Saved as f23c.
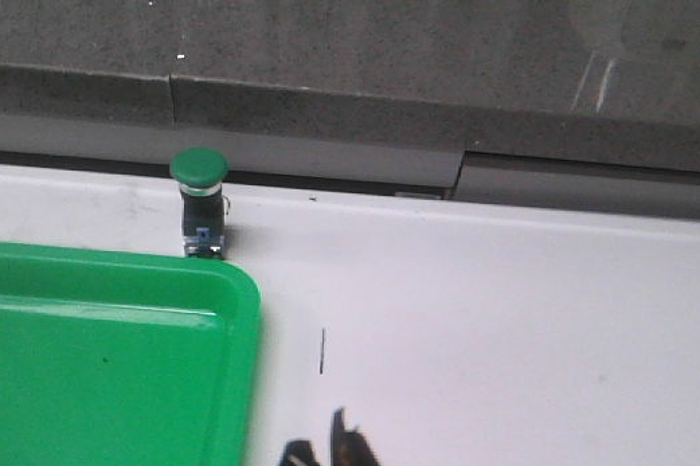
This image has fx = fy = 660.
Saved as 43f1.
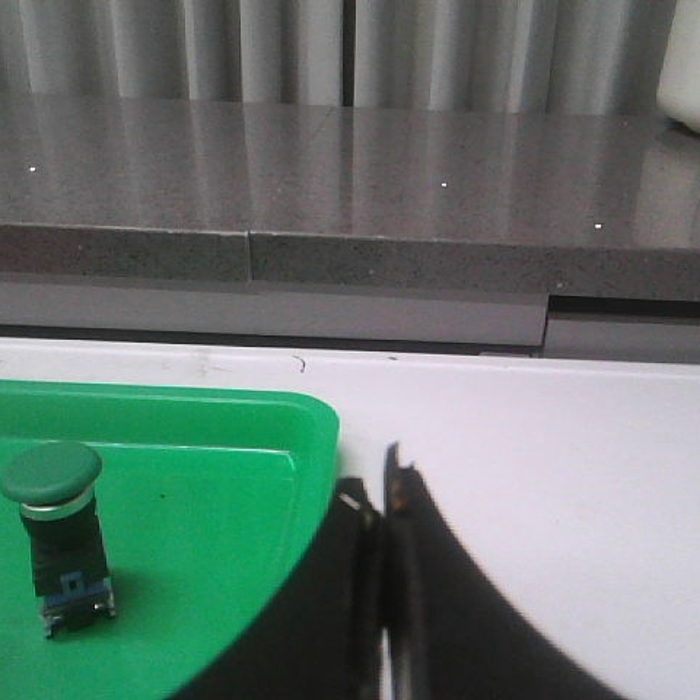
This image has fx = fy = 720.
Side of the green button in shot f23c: left.
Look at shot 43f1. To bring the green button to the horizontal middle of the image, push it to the right.
